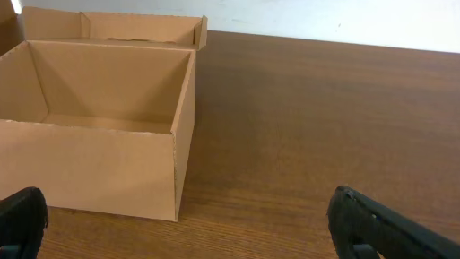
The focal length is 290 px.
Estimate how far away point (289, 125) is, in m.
0.36
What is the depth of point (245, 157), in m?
0.32
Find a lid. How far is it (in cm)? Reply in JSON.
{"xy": [49, 24], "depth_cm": 36.9}
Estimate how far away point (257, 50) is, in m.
0.54
